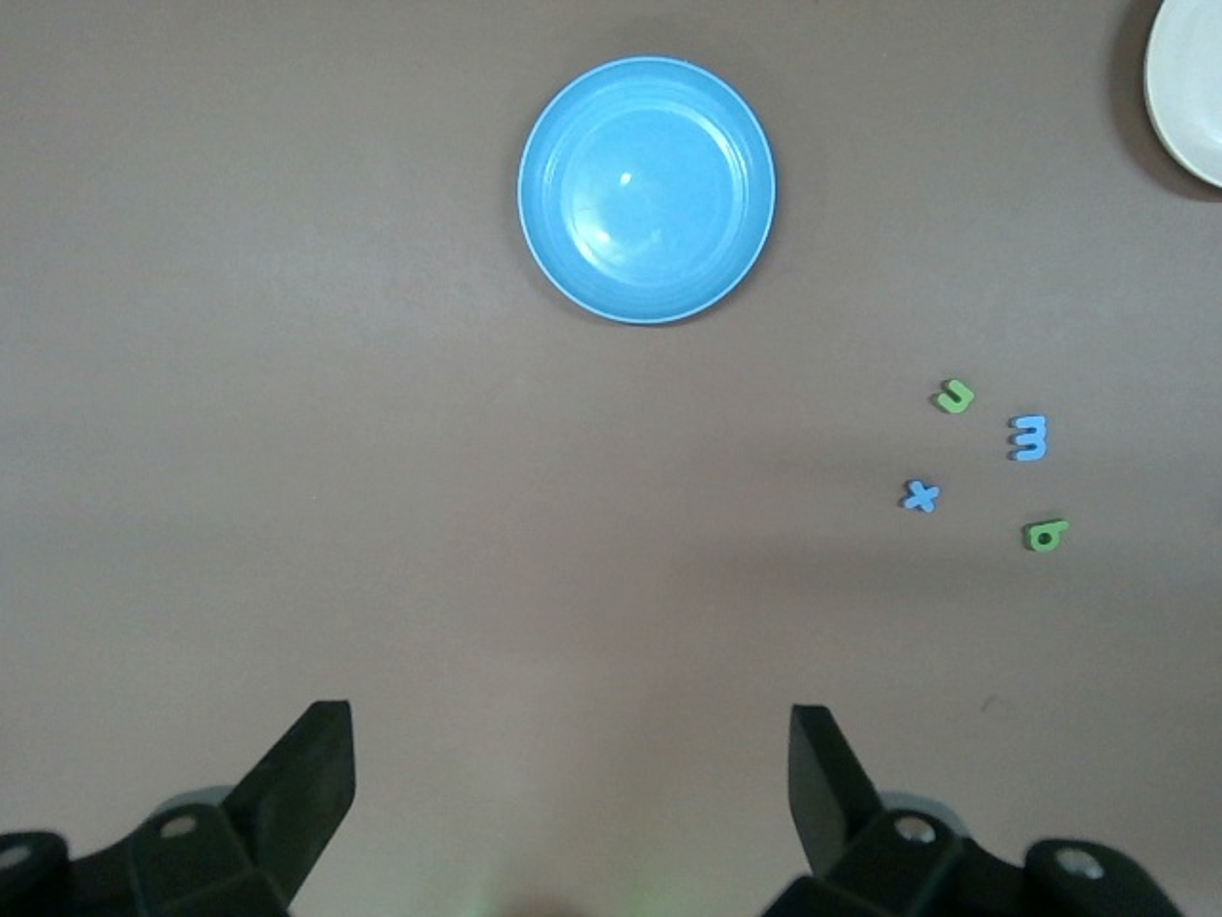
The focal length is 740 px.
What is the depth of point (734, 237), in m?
0.588
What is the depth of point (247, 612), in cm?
66.4
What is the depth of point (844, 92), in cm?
57.9
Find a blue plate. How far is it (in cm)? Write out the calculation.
Location: (648, 188)
Edges: (646, 56), (646, 323)
Span in the image = 323 - 56 = 267 px
Actual span: about 20.0 cm
Depth = focal length * actual span / span in the image = 740 * 20.0 / 267 = 55.4 cm
